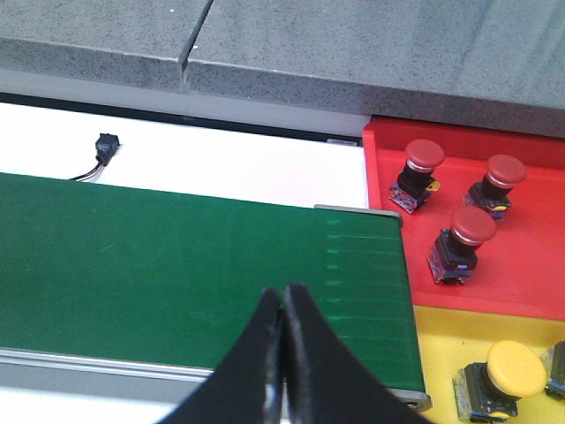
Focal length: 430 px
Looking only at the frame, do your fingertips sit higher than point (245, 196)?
No.
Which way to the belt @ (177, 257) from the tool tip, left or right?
Easy: left.
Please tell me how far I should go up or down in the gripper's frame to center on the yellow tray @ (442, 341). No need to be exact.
In the tool frame, the vertical correction needed to align with the yellow tray @ (442, 341) is 0.18 m down.
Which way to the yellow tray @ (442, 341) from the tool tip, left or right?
Easy: right.
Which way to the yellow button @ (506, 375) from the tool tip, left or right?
Easy: right.
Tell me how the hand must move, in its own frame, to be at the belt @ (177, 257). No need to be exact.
The fingertips will meet the belt @ (177, 257) after a gripper-frame move of 0.08 m left, 0.09 m down and 0.20 m forward.
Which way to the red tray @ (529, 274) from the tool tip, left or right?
Easy: right.
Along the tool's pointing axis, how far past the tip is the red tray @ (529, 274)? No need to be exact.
About 0.29 m.
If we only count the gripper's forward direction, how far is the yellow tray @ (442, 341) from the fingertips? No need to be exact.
Estimated 0.22 m.
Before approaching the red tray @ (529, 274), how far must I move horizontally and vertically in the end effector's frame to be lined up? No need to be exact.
The sideways and vertical offset from the gripper's axis to the red tray @ (529, 274) is 0.24 m right and 0.15 m down.
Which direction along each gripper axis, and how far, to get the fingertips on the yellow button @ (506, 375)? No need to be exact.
Move the gripper 0.14 m right, 0.14 m down and 0.13 m forward.
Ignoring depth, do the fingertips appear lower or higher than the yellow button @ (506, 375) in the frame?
The fingertips are higher in the frame.
